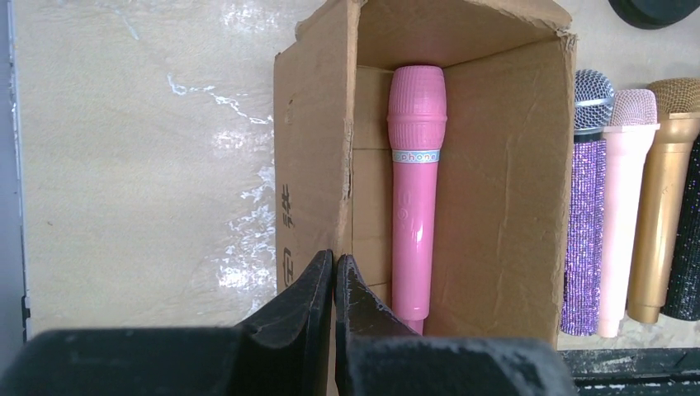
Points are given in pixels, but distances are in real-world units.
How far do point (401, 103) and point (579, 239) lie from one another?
205mm

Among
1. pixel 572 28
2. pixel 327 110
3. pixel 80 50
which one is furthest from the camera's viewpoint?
pixel 572 28

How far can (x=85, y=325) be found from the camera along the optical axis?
289 mm

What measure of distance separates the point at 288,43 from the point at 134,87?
0.402 feet

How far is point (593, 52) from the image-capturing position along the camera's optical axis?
326mm

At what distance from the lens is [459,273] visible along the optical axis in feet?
0.911

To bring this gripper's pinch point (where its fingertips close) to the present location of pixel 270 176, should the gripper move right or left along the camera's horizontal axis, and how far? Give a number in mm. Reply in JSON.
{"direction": "left", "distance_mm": 63}

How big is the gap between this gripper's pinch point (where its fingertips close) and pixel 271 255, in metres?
0.171

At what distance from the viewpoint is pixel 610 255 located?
0.326 metres

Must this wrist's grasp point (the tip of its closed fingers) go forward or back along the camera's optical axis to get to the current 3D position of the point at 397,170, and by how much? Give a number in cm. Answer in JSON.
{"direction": "forward", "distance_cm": 12.8}

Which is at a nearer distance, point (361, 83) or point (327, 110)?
point (327, 110)

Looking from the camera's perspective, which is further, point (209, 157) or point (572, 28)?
point (572, 28)

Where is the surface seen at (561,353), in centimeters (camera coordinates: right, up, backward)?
(21.9, -16.3, -37.4)

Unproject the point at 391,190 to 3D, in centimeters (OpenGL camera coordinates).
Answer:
(3.1, 0.7, -29.7)

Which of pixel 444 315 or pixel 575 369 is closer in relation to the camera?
pixel 444 315

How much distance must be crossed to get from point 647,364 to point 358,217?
14.83 inches

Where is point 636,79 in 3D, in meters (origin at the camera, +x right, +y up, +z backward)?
(0.269, 0.115, -0.337)

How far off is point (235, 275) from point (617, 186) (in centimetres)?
34.3

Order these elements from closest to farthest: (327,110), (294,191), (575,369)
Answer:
(327,110) → (294,191) → (575,369)

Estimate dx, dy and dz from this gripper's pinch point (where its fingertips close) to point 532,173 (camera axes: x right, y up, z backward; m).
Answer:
(0.118, 0.041, -0.072)

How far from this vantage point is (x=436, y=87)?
0.258m

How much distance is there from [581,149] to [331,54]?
24.6 centimetres

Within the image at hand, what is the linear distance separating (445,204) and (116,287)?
0.275m

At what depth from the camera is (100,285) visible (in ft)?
0.938

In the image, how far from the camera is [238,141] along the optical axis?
0.942ft

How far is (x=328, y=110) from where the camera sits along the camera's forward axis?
153mm

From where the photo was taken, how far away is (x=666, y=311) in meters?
0.355
